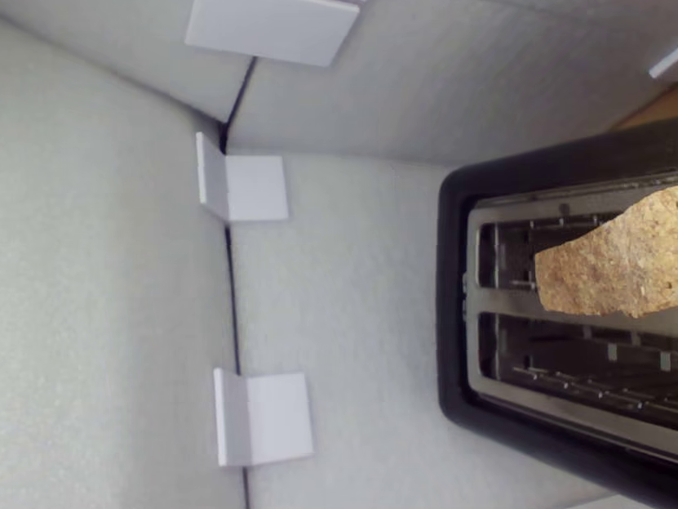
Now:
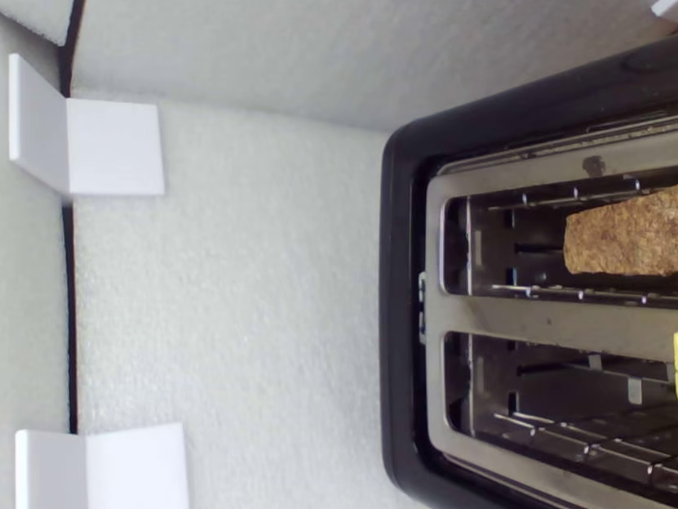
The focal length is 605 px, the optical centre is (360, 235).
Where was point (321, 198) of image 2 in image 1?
[396, 219]
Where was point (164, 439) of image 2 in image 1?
[294, 382]
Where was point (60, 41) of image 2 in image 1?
[225, 120]
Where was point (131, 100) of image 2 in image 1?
[264, 153]
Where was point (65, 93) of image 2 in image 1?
[224, 152]
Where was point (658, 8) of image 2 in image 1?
[653, 72]
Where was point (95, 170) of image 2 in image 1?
[244, 204]
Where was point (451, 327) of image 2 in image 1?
[484, 309]
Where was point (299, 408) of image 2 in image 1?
[381, 368]
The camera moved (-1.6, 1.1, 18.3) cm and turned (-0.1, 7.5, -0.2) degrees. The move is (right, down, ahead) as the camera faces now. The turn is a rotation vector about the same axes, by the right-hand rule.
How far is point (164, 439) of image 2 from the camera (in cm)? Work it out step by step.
In image 1: (294, 382)
Lens distortion: small
Corrected for the turn = (294, 382) rotated by (0.1, -7.5, 0.2) degrees = (212, 384)
Shift in y = 384 − 439 = -55 px
Pixels from centre = 384 − 235 = 149 px
Depth = (focal length × move down − pixels from centre × move ahead) ÷ shift = (605 × 1.1 − 149 × 18.3) ÷ (-55) = (665.5 − 2726.7) ÷ (-55) = -2061.2 ÷ (-55) = 37.5 cm
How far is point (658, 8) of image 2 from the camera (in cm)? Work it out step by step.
In image 1: (653, 72)
Lens distortion: small
Corrected for the turn = (653, 72) rotated by (0.1, -7.5, 0.2) degrees = (561, 80)
Shift in x = 561 − 658 = -97 px
Pixels from centre = 561 − 360 = 201 px
Depth = (focal length × move right − pixels from centre × move ahead) ÷ shift = (605 × (-1.6) − 201 × 18.3) ÷ (-97) = (-968 − 3678.3) ÷ (-97) = -4646.3 ÷ (-97) = 47.9 cm
